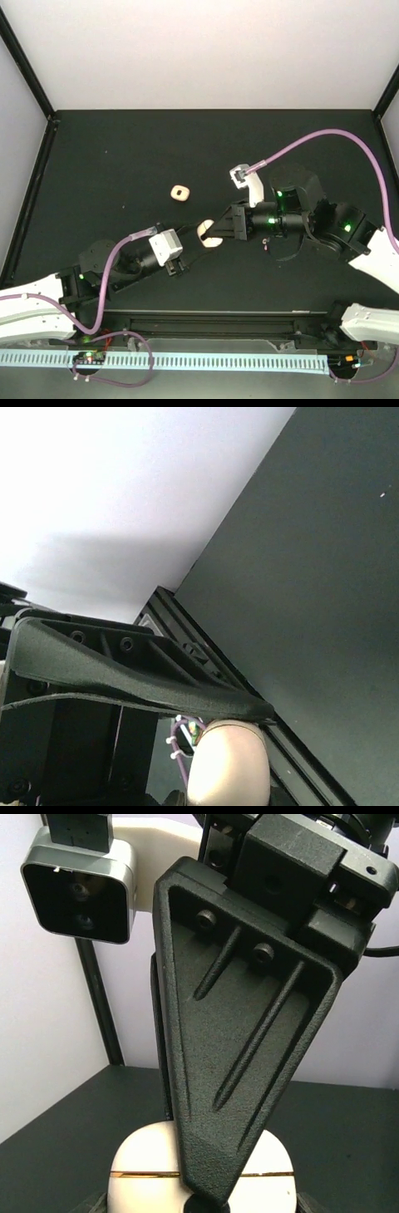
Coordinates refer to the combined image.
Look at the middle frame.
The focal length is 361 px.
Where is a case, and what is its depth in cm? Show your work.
Pixel: (229, 764)
Endpoints: (192, 763), (269, 763)
Apparent span = 269 - 192 = 77 px
Physical span ≈ 2.3 cm
Depth = focal length * physical span / apparent span = 361 * 2.3 / 77 = 10.8 cm
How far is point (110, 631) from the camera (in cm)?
15.8
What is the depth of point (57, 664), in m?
0.13
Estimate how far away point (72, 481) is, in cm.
58.2
